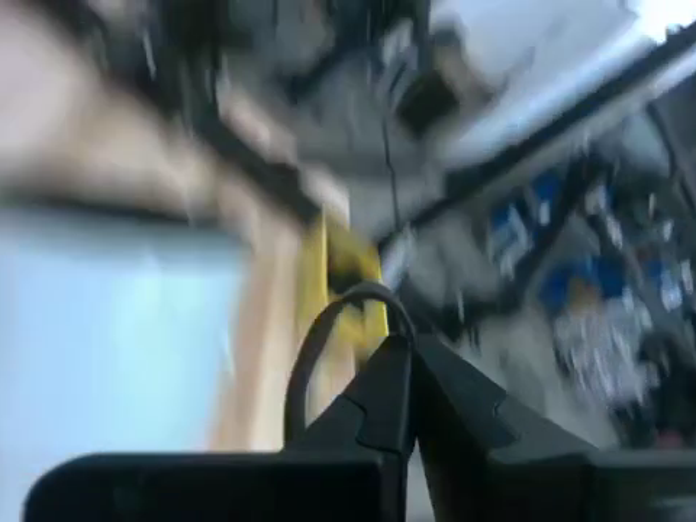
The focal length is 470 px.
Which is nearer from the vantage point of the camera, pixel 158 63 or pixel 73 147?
pixel 73 147

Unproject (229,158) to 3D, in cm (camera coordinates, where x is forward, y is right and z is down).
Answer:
(59.7, -14.7, -12.8)

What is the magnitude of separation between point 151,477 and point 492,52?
4.72 meters

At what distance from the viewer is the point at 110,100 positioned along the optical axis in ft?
1.64

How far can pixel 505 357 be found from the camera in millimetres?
3684

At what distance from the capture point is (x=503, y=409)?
0.07 meters

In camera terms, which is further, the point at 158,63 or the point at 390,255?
the point at 390,255

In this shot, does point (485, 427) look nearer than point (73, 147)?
Yes

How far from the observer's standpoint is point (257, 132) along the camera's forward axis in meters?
0.70

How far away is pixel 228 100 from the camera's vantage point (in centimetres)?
68.8

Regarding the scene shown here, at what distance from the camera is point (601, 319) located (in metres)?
3.42

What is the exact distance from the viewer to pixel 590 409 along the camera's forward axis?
3.28 m

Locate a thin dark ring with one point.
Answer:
(324, 326)

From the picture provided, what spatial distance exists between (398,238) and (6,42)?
0.47 metres

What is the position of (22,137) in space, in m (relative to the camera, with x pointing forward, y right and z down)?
(0.393, -0.265, -0.101)

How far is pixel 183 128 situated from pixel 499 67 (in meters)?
4.24

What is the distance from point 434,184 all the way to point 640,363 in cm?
331.9

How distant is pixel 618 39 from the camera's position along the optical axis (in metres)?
3.79
